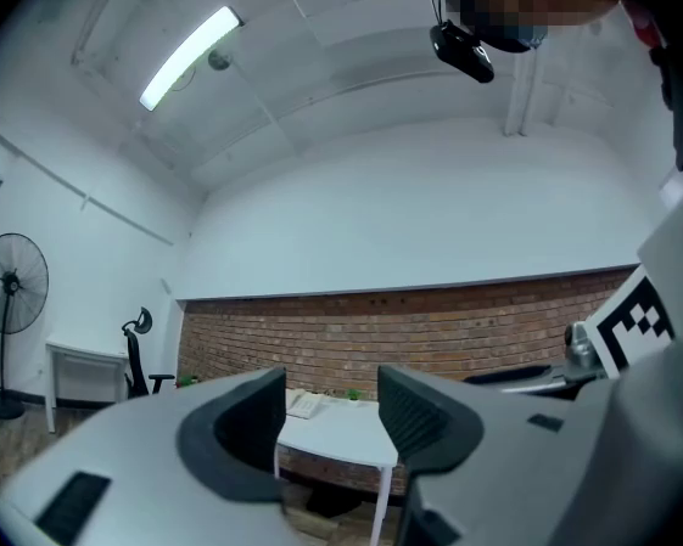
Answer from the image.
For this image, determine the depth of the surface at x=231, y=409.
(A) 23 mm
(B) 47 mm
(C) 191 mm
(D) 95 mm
(B)
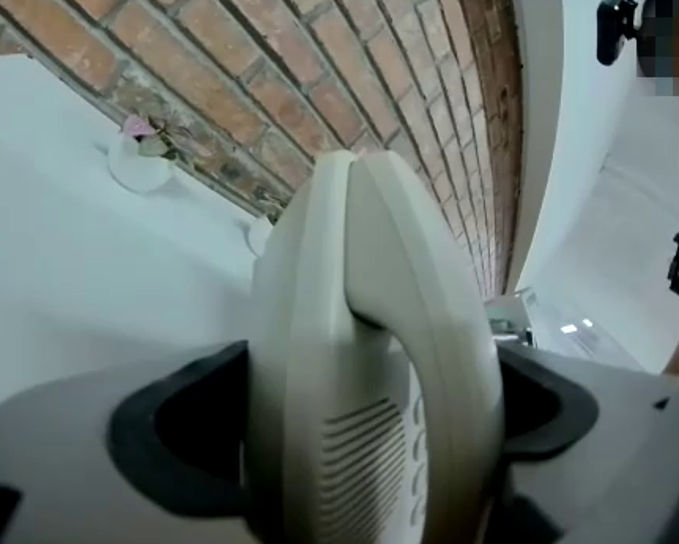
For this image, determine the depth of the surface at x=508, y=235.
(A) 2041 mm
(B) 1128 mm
(B)
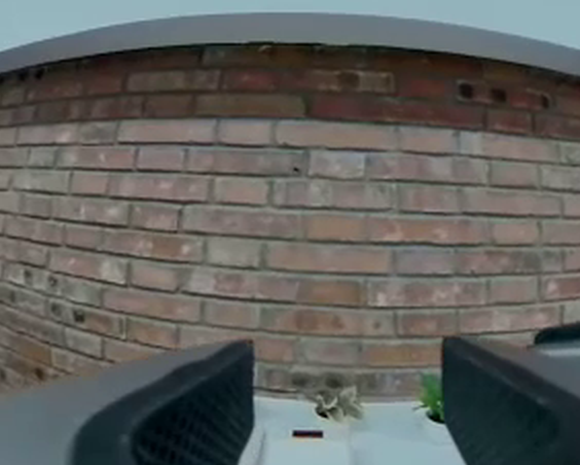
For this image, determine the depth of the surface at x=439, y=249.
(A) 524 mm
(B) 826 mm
(A)
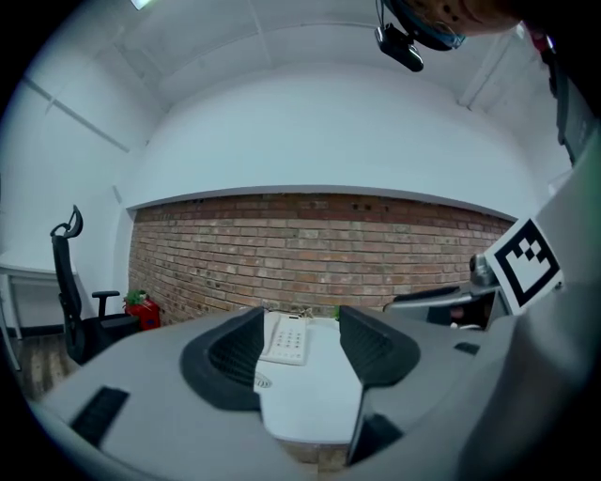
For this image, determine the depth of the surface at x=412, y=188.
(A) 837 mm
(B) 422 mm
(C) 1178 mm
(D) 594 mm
(D)
